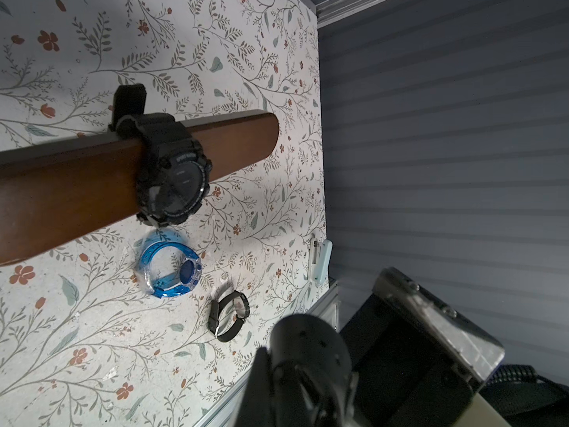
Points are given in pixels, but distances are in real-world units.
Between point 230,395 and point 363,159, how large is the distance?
610mm

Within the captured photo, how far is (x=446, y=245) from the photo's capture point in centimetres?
67.7

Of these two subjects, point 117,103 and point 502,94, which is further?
point 502,94

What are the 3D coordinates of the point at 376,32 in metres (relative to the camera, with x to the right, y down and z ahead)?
(0.235, -0.436, 0.691)

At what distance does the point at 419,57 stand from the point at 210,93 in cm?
53.7

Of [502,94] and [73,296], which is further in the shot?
[502,94]

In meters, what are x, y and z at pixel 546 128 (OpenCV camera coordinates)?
(0.521, -0.160, 0.561)

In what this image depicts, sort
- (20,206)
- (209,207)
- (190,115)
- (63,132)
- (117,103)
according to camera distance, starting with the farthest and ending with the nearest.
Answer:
(209,207) > (190,115) > (63,132) > (117,103) > (20,206)

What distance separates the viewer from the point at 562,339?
23.43 inches

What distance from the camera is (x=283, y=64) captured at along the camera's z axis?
0.559 m

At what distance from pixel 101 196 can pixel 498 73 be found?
759 mm

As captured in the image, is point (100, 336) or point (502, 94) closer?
point (100, 336)

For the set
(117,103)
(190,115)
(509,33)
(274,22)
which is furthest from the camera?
(509,33)

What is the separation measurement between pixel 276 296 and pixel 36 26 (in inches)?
20.09

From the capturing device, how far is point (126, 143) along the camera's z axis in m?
0.142

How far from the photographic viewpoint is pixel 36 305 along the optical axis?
22.5 cm

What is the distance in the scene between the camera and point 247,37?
0.459 meters

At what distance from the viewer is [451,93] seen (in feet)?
2.067

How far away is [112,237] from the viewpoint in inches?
10.96

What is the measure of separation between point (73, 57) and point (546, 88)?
790 millimetres

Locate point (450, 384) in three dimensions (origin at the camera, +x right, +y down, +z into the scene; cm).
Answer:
(8.4, 8.1, 14.2)

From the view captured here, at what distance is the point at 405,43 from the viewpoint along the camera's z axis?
0.663 metres

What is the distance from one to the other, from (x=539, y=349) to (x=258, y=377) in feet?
2.661
